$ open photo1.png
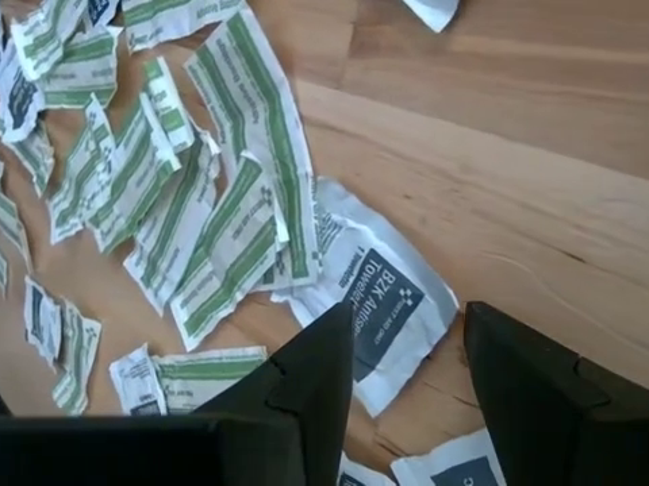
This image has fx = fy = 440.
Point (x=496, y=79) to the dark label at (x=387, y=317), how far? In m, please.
0.067 metres
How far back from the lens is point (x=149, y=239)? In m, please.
0.199 metres
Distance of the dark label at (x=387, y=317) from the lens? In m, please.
0.120 metres
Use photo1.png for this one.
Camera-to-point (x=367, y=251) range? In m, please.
0.122 metres
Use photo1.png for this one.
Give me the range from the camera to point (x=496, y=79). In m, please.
0.093 metres
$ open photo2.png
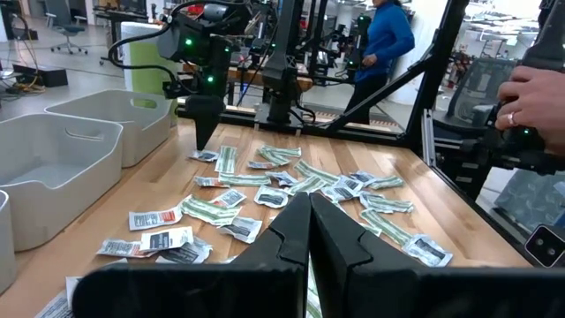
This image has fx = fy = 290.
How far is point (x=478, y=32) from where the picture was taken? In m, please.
2.906 metres
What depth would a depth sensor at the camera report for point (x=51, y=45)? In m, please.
4.407 metres
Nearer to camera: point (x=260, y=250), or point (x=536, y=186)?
point (x=260, y=250)
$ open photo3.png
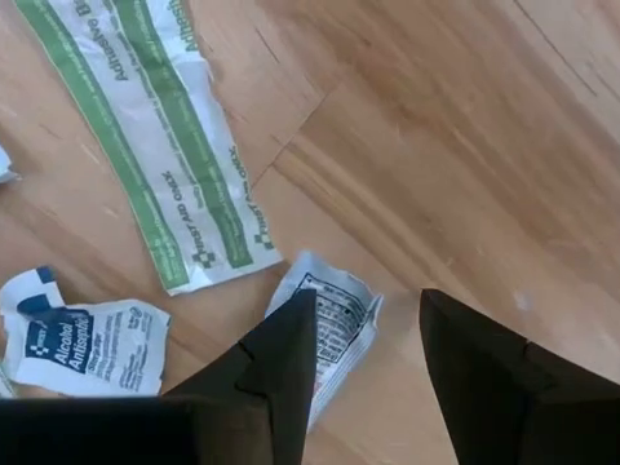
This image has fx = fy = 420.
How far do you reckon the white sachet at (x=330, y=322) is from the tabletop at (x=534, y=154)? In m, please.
0.068 metres
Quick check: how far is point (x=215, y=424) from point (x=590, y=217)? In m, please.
0.101 metres
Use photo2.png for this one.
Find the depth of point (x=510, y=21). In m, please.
2.793 metres
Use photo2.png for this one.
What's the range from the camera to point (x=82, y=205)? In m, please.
0.327 metres
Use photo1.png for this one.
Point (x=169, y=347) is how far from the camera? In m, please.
0.204 metres
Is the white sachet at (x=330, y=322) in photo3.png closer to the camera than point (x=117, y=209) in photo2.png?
yes
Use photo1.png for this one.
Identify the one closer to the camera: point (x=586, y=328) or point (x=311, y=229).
point (x=586, y=328)
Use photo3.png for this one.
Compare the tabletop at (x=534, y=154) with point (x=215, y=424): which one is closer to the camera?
point (x=215, y=424)
